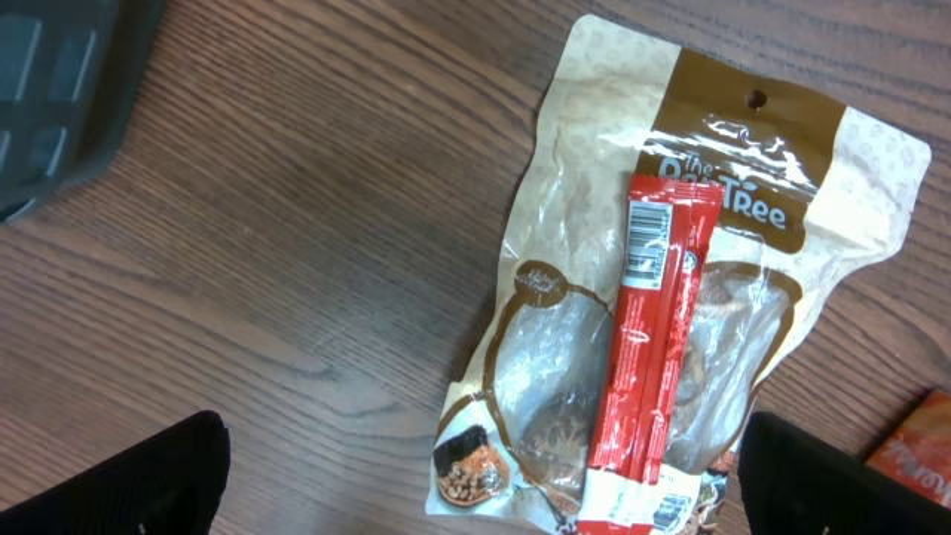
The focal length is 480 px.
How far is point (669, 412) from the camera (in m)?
0.194
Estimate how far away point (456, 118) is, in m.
0.206
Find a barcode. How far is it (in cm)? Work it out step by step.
Pixel: (648, 220)
Edges: (643, 287), (651, 203)
Apparent size = √((651 - 643)² + (287 - 203)²) = 84 px
Actual size ≈ 3.2 cm
Distance from the camera = focal length × actual size / apparent size = 480 × 3.2 / 84 = 18.3 cm
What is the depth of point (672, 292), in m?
0.182
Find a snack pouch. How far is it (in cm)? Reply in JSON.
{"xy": [656, 112], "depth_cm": 18.6}
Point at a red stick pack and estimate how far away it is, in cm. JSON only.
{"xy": [675, 207], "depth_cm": 17.7}
